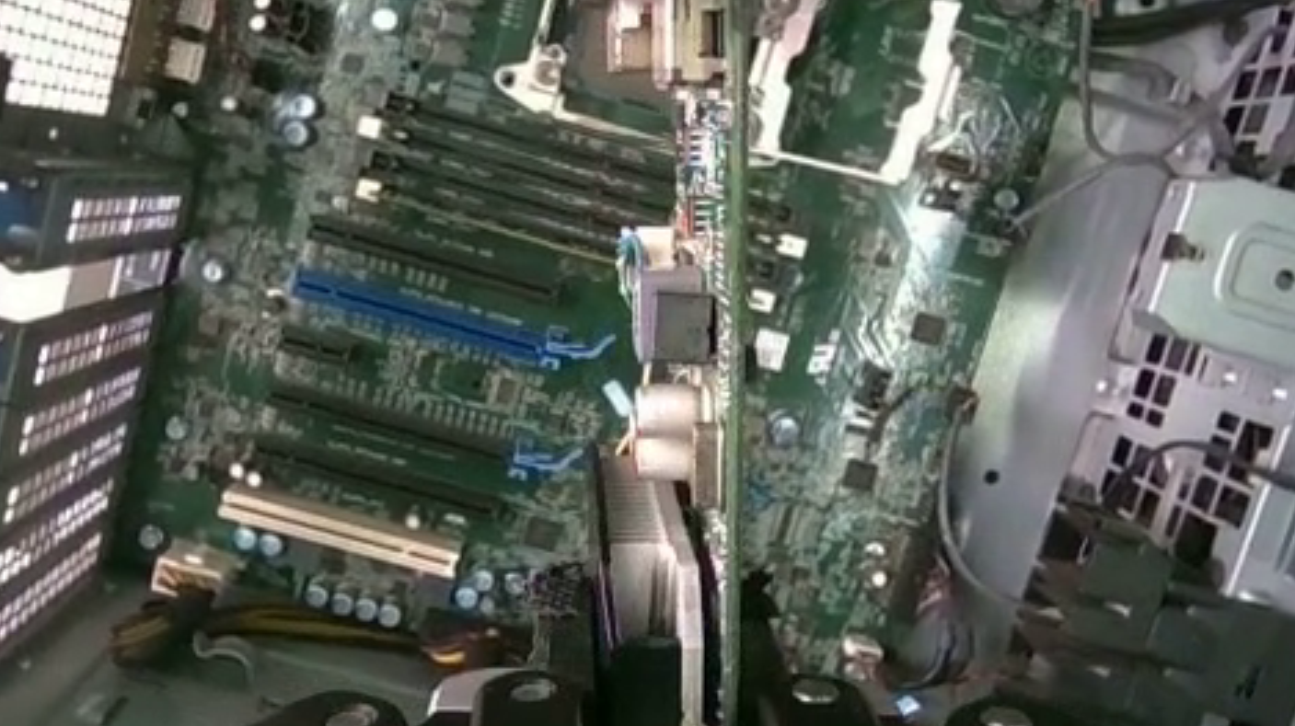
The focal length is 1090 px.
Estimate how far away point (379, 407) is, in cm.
38.9
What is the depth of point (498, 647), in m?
0.35
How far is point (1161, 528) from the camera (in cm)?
36.6
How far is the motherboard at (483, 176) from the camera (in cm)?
37.9
